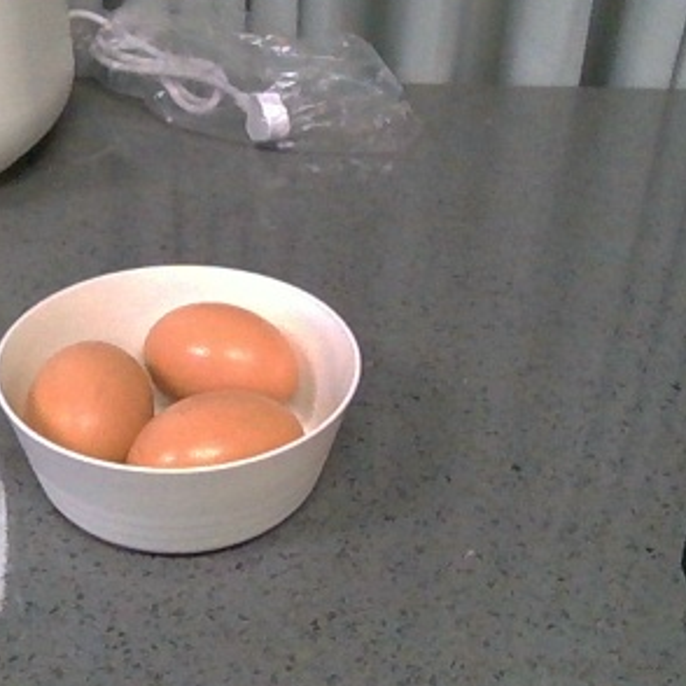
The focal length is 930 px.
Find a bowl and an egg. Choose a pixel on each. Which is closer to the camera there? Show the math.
Bowl: pixel (222, 505), depth: about 26.7 cm
Egg: pixel (206, 346), depth: about 32.3 cm
Compare the depths: 26.7 < 32.3
Answer: bowl
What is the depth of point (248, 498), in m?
0.269
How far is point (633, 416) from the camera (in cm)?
34.9
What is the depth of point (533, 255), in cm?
46.6
